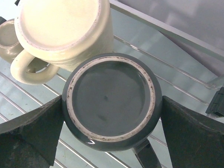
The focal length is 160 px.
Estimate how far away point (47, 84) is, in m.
0.28
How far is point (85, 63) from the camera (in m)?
0.13
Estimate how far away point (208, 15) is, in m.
0.19
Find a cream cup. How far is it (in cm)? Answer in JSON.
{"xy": [63, 21], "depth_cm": 15.4}
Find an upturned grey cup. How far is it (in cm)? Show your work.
Location: (111, 80)
Edges: (62, 110), (160, 111)
Apparent size = √((160 − 62)² + (111 − 110)²) = 98 px
True size ≈ 7.5 cm
Distance from the camera = focal length × true size / apparent size = 160 × 7.5 / 98 = 12.2 cm
